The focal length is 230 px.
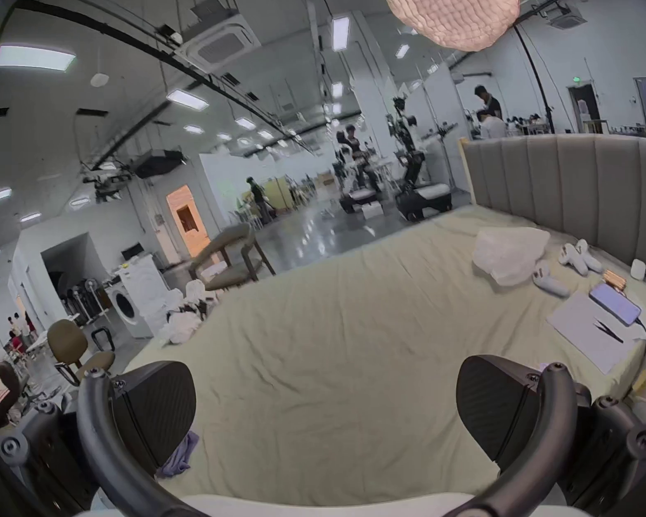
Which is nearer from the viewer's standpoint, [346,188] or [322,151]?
[346,188]

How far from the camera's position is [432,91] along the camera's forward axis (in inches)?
98.91

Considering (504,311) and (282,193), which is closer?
(504,311)

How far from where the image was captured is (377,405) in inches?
15.83

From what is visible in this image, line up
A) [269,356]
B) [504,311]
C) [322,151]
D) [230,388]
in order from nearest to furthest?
[504,311], [230,388], [269,356], [322,151]

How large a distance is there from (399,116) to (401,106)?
133mm

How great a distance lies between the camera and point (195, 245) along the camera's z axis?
7.310 m

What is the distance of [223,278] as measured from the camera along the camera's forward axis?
1.761 metres

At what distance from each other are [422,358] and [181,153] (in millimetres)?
8564

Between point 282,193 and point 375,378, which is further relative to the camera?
point 282,193

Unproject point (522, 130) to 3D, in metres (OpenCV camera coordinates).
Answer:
(7.578, -4.716, 5.785)

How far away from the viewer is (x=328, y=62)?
5.438 meters

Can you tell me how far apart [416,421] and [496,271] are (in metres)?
0.465

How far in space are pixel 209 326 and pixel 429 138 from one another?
9.169ft

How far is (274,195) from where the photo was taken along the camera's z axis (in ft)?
24.365

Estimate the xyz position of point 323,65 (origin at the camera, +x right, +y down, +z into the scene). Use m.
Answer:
(-0.038, -5.931, 5.592)

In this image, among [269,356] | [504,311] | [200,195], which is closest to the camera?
[504,311]

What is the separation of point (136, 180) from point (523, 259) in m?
9.151

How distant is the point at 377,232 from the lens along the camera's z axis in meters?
2.979

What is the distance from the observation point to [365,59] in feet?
15.445

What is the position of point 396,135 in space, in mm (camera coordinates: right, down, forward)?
(907, -1524, 2555)

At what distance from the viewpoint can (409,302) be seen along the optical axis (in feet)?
2.188

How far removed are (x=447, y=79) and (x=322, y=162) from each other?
611.2 centimetres
